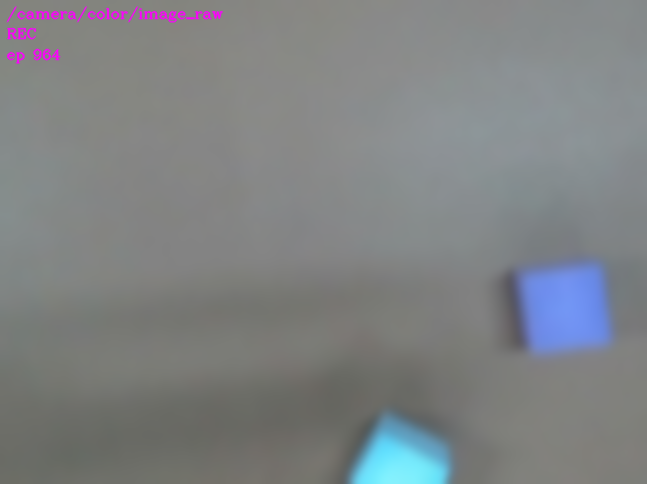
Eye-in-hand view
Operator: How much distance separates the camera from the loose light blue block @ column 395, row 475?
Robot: 55.1cm
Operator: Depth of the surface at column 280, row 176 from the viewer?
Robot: 60.9cm
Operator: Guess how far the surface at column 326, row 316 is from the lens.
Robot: 61.0cm
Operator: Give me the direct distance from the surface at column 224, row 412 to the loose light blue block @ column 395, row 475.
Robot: 15.6cm
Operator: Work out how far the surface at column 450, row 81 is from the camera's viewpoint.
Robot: 58.7cm
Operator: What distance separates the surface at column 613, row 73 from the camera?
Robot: 56.9cm
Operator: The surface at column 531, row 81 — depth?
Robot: 57.8cm
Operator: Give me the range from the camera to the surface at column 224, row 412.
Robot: 62.5cm
